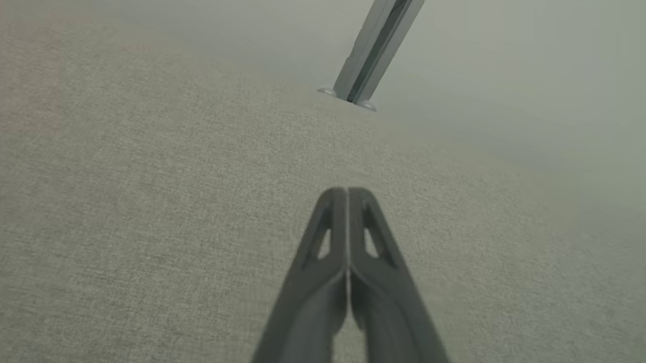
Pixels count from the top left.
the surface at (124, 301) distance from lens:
20.4 cm
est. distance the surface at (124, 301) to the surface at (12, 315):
4.2 cm
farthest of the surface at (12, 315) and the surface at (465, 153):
the surface at (465, 153)
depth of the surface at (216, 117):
33.5 cm
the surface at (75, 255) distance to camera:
21.1 cm
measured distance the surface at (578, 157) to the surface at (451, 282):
69.7 cm
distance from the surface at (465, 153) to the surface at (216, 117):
27.9 cm
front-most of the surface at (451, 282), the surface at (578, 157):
the surface at (451, 282)
